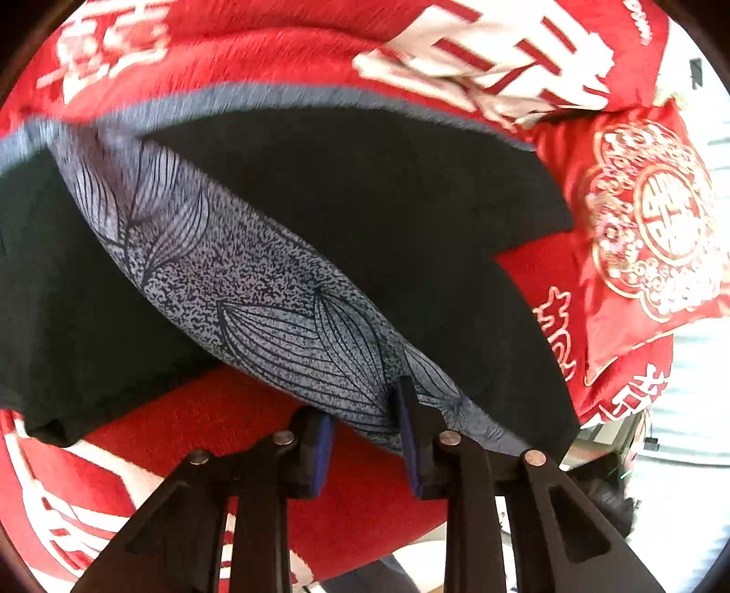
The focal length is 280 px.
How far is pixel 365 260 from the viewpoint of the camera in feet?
0.476

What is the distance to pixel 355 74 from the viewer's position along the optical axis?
0.633 feet

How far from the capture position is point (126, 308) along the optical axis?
0.093m

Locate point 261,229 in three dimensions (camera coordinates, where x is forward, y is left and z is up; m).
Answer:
(0.121, 0.050, 0.037)

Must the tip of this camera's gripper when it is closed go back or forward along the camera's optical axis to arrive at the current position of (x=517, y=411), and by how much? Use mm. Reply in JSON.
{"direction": "forward", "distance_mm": 52}

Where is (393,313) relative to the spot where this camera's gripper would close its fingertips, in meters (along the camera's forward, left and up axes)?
(0.014, -0.013, 0.032)

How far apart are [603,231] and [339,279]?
0.369 m

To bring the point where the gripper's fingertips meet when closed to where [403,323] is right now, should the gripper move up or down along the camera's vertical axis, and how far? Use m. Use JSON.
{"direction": "up", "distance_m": 0.027}

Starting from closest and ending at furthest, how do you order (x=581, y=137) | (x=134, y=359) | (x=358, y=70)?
(x=134, y=359) < (x=358, y=70) < (x=581, y=137)

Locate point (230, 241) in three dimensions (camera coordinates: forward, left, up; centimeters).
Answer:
(11.3, 6.2, 3.0)

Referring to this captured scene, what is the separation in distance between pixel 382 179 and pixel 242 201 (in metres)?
0.087

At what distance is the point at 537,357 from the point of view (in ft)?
0.628

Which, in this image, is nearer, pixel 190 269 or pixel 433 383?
pixel 190 269

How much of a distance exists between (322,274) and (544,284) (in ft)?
0.803

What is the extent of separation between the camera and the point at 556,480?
0.055 metres

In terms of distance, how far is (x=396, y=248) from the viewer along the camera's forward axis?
0.507 ft

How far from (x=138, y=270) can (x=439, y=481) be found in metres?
0.140

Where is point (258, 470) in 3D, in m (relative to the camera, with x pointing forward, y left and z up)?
(0.064, 0.031, -0.045)

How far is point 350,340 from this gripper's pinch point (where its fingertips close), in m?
0.022

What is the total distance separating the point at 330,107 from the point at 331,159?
0.050 metres

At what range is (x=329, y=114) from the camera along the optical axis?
0.505 ft

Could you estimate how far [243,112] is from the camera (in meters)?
0.128

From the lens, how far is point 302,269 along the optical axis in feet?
0.412

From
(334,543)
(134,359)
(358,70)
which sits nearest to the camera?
(134,359)

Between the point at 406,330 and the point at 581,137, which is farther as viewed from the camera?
the point at 581,137

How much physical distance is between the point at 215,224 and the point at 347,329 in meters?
0.079

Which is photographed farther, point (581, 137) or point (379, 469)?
point (581, 137)
